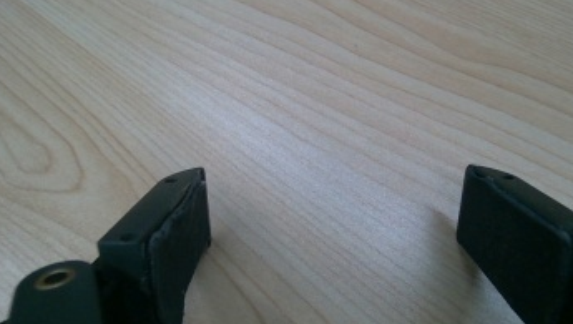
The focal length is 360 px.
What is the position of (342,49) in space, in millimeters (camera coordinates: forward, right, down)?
(142, 22, -45)

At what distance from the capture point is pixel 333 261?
10.1 centimetres

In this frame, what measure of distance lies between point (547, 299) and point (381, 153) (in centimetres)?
6.5

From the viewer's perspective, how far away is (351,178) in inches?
4.46

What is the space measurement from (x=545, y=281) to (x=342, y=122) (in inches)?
3.03

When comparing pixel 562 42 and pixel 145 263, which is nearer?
pixel 145 263

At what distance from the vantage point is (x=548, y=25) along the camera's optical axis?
0.144 metres

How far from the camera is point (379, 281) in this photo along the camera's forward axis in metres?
0.097

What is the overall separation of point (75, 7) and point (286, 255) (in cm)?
14.3

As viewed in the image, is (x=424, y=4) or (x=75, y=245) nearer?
(x=75, y=245)

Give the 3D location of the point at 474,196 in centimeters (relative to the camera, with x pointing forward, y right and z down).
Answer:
(8.0, 4.3, 0.8)

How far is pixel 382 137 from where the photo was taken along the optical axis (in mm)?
120

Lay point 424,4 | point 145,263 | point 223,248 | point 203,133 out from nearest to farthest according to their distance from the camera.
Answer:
1. point 145,263
2. point 223,248
3. point 203,133
4. point 424,4

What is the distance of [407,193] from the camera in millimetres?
110

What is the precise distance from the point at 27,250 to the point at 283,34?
11.4cm

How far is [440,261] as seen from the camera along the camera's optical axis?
99 mm

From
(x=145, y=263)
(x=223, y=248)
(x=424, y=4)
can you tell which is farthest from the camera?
(x=424, y=4)

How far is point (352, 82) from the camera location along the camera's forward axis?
0.436 feet

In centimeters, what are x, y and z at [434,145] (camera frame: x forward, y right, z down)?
(11.8, 4.9, -0.6)

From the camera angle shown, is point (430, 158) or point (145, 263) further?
point (430, 158)

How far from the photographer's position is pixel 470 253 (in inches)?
3.48

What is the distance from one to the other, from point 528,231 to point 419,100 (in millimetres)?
73
